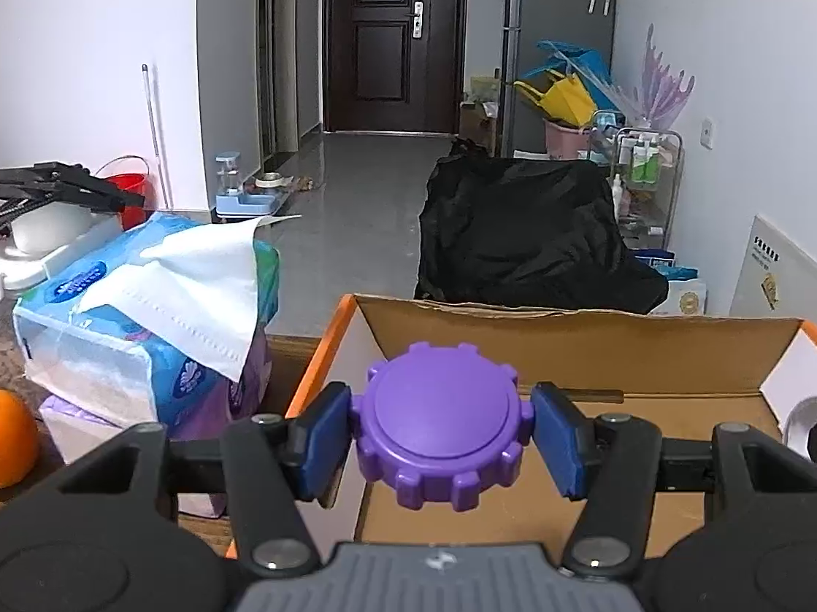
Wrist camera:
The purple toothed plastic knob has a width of 4.6 centimetres.
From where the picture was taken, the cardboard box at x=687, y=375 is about 35.3 centimetres away.
